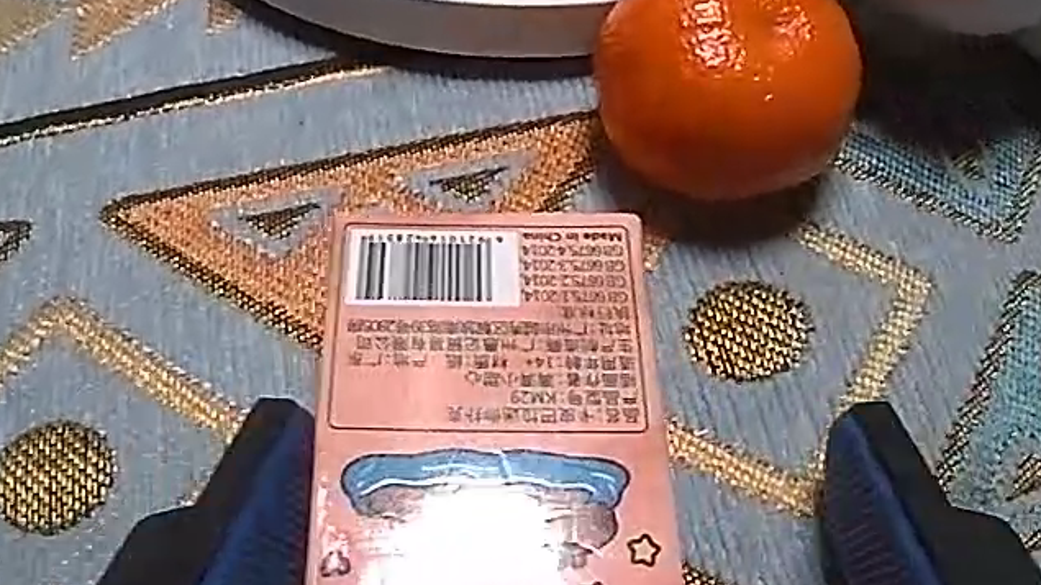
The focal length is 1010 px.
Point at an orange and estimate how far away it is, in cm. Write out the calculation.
Position in the image: (727, 66)
Edge pixels: (597, 43), (849, 115)
Span in the image = √((849 - 597)² + (115 - 43)²) = 262 px
Real span ≈ 3.8 cm
Distance = focal length · real span / span in the image = 1010 · 3.8 / 262 = 14.6 cm
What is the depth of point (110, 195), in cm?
15.0
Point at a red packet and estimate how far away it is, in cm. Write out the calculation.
Position in the image: (490, 428)
Edge pixels: (317, 442), (664, 442)
Span in the image = 664 - 317 = 347 px
Real span ≈ 3.9 cm
Distance = focal length · real span / span in the image = 1010 · 3.9 / 347 = 11.4 cm
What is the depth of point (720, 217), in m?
0.156
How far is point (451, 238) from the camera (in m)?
0.124
